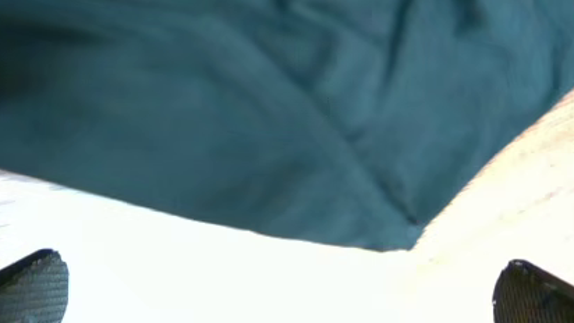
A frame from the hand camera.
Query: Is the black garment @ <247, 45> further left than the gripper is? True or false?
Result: True
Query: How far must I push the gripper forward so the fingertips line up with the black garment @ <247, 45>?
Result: 0.097 meters
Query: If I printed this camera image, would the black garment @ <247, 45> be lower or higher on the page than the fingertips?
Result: Higher
